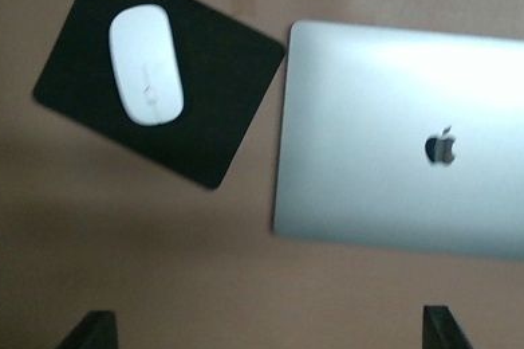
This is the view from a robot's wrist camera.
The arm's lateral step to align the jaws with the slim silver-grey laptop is 12.7 cm right.
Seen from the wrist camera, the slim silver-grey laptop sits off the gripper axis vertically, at 1.6 cm up.
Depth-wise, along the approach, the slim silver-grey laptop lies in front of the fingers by 33.8 cm.
